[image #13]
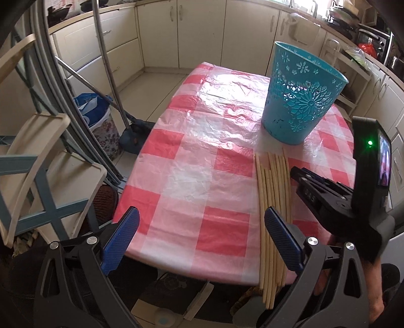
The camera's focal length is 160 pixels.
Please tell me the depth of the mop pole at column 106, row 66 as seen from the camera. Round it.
The mop pole at column 106, row 66 sits about 35 centimeters away.
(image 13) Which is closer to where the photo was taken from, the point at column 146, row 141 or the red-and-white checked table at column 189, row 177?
Looks like the red-and-white checked table at column 189, row 177.
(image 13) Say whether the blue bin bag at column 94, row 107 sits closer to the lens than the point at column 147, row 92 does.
Yes.
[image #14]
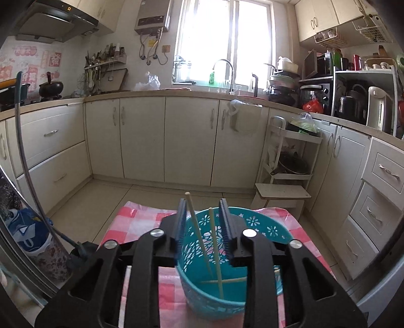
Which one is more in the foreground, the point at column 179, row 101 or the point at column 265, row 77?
The point at column 179, row 101 is closest.
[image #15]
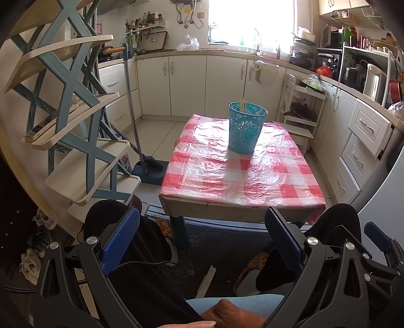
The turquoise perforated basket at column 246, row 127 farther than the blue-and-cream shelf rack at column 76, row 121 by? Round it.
Approximately 25 centimeters.
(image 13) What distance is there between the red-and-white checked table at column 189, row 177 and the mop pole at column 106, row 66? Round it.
roughly 46 centimeters
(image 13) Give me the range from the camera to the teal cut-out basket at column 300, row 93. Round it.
Close to 17 centimeters.
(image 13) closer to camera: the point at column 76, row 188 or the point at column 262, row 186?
The point at column 262, row 186 is in front.
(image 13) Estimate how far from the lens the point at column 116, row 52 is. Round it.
About 84 centimeters from the camera.
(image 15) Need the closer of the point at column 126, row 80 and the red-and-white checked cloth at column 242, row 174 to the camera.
the red-and-white checked cloth at column 242, row 174
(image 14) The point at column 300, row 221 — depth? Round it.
The camera is 93 centimeters from the point at column 300, row 221.
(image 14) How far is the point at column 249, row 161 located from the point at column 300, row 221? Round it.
About 63 centimeters, straight-line.
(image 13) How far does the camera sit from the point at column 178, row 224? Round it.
Looks like 17 centimeters.
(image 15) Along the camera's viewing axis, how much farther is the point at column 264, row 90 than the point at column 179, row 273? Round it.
Around 69 centimeters deeper.
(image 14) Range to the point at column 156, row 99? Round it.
About 100 centimeters from the camera.
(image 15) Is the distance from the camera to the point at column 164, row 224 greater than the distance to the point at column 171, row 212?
Yes.
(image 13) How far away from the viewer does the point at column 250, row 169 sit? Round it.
22 centimeters or so.
